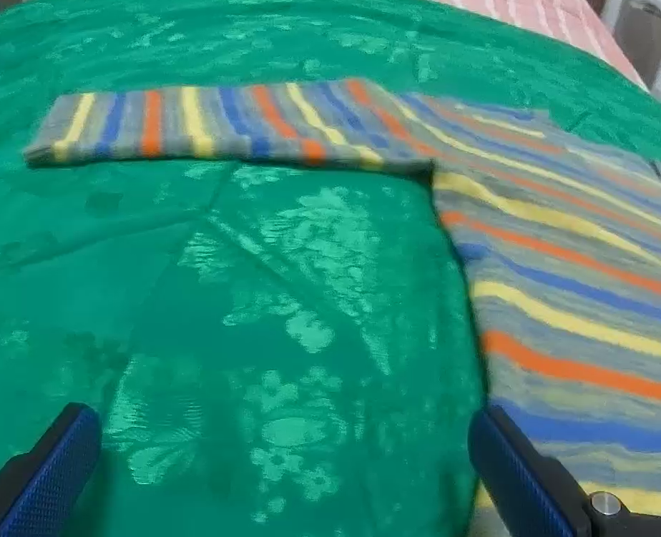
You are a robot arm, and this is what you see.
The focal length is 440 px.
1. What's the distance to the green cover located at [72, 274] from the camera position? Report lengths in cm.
14.8 cm
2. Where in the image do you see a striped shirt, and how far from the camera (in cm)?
[644, 310], 18.5 cm
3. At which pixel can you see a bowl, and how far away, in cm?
not found
